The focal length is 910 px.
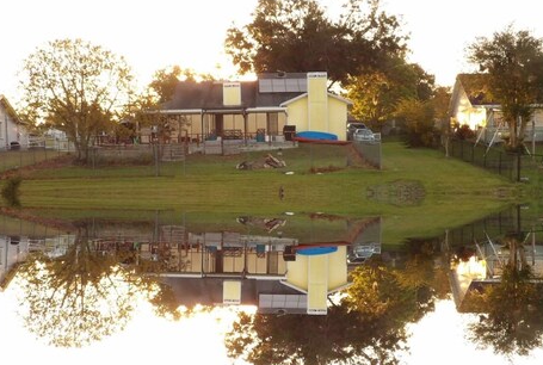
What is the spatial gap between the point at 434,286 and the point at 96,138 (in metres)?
43.2

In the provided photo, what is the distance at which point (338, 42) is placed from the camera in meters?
70.4

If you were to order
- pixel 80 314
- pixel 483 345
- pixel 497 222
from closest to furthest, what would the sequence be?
pixel 483 345, pixel 80 314, pixel 497 222

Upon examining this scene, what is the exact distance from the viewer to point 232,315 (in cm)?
1285

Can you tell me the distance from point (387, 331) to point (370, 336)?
36cm

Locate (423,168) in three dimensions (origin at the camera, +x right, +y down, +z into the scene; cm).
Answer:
(800, -72, 4804)

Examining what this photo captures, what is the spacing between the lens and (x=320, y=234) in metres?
24.7

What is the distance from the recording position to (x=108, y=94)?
5219cm

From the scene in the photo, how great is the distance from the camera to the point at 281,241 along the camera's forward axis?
22703 mm

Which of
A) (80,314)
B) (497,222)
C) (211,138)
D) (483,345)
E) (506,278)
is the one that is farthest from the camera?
(211,138)

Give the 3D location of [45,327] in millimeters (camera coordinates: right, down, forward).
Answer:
(-2863, 1841, 11536)

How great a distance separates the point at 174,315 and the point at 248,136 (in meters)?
47.8

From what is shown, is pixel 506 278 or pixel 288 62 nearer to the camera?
pixel 506 278

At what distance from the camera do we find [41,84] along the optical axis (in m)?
51.7

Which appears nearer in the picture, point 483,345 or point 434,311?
point 483,345

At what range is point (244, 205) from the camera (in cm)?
3830

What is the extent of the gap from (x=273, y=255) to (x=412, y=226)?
8.90m

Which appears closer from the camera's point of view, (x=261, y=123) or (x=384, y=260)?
(x=384, y=260)

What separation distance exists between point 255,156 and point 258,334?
4094 cm

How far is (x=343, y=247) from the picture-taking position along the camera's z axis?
68.2ft

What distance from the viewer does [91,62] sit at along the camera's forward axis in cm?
5197

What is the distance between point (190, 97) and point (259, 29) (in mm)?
10790

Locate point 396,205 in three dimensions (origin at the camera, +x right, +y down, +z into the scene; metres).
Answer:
(5.20, 0.97, 37.74)
